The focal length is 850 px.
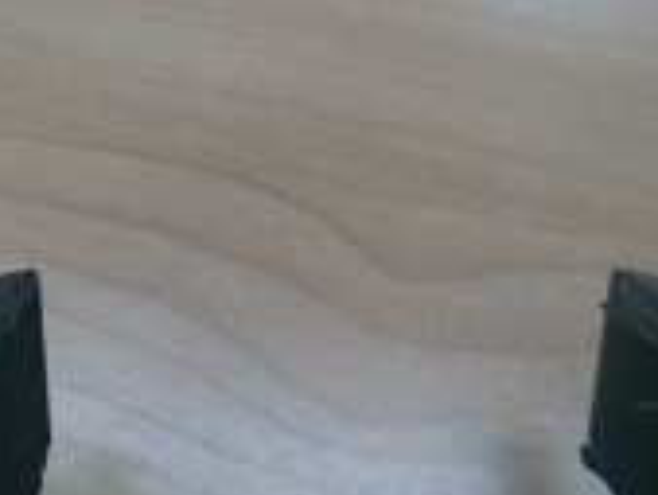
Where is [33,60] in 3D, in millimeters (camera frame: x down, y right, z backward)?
(-35, -56, -155)

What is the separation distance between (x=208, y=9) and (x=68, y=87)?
0.104ft

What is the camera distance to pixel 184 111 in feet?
0.492

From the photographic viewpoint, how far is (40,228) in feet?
0.445

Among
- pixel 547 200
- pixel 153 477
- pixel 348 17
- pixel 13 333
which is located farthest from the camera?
pixel 348 17

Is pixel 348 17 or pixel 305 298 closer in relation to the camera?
pixel 305 298

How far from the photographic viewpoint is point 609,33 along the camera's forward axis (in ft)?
0.540

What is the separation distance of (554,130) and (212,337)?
0.230ft

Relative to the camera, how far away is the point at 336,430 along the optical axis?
4.72 inches

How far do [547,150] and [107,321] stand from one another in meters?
0.079

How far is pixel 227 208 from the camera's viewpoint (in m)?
0.139

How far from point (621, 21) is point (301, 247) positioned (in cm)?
7.9

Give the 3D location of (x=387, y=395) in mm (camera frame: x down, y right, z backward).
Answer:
(21, 8, -123)

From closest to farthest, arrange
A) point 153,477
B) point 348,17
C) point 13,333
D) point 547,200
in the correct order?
point 13,333, point 153,477, point 547,200, point 348,17

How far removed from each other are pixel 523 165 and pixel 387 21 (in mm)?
40

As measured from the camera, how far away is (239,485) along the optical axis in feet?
0.377

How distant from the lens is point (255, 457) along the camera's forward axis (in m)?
0.117

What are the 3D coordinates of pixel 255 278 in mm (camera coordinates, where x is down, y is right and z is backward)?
(5, -12, -132)

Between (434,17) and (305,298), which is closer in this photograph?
(305,298)

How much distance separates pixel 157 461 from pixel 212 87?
7.0cm

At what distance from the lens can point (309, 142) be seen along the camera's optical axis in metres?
0.147

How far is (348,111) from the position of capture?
152mm
